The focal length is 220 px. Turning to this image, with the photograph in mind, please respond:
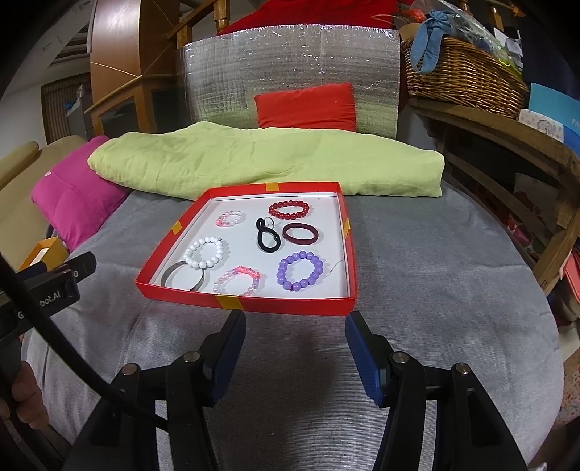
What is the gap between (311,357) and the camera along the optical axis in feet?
0.61

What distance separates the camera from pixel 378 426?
132 mm

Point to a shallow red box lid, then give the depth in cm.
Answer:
(254, 303), 21.4 cm

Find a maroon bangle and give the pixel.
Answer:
(300,233)

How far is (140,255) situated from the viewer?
317 millimetres

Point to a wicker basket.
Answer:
(460,73)

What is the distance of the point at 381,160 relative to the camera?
0.40 meters

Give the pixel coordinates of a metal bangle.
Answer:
[183,277]

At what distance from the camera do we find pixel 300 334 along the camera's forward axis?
20.7cm

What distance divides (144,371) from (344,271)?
0.23 m

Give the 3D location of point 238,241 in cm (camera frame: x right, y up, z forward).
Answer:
(-8.1, 2.0, 31.6)

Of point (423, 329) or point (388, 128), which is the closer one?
point (423, 329)

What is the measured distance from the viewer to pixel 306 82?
734 millimetres

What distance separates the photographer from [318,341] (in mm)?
200

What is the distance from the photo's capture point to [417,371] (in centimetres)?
6.3

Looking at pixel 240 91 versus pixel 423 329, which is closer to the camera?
pixel 423 329

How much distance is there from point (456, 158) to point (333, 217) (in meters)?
0.84

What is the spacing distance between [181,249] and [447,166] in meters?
1.13

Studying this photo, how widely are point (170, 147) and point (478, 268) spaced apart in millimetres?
707

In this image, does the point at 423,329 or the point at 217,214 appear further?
the point at 217,214

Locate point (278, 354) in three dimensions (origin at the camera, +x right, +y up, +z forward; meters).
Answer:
(-0.015, -0.091, 0.191)

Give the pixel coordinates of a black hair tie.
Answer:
[267, 237]
